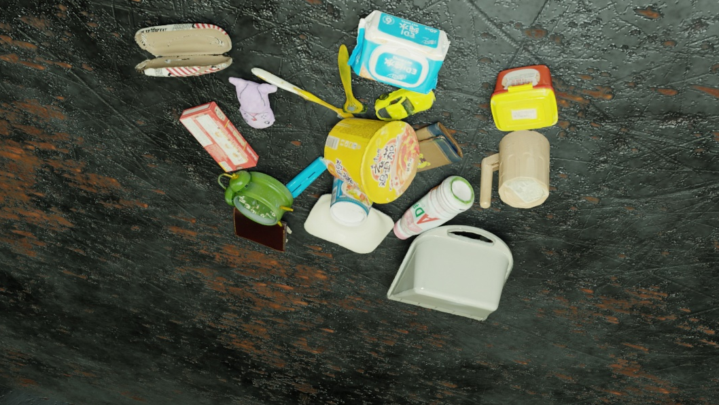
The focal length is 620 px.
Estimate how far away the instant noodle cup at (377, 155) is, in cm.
104.3
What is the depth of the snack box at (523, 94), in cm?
92.8
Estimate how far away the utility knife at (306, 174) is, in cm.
120.7
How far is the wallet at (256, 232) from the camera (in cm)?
134.4
